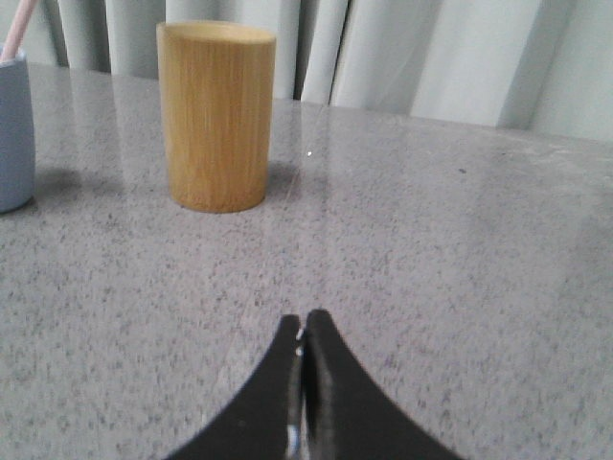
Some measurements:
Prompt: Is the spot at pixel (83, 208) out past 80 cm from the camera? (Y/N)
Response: N

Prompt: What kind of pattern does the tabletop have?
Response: It is covered in fine, mottled speckles.

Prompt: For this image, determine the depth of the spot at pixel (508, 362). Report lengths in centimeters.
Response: 25.1 cm.

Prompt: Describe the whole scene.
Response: A grey speckled tabletop fills most of the view, with pale vertical folds like a curtain behind it. Towards the back left stand a tan, wood-like cylinder and a blue-grey container that is cut off by the left edge, with a pinkish stick above it. Dark pointed gripper tips come in from the bottom, and the right side of the table is mostly clear.

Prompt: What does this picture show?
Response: A speckled grey surface with a tan wooden-looking cylinder and part of a blue-grey container on it, and the dark tips of a gripper at the bottom.

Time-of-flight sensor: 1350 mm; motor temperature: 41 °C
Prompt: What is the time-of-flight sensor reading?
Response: 1350 mm

